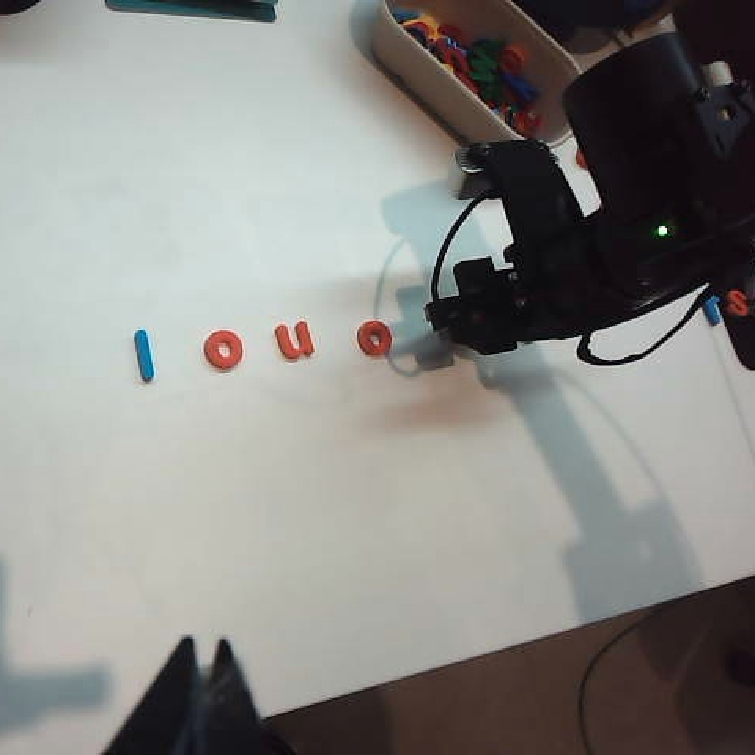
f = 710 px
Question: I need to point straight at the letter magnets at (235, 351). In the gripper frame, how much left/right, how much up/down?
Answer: Left 1.9 cm, down 12.8 cm.

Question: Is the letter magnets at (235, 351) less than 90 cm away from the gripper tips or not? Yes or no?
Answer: Yes.

